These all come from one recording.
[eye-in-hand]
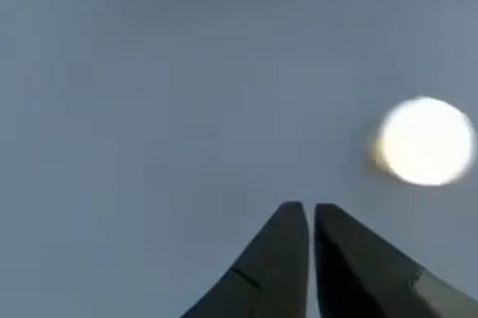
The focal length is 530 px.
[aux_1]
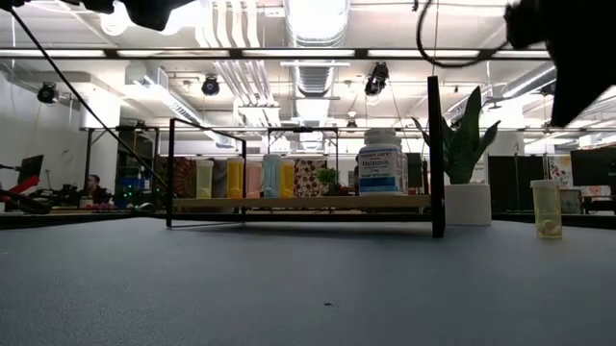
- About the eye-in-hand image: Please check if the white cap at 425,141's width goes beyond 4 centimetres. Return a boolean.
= false
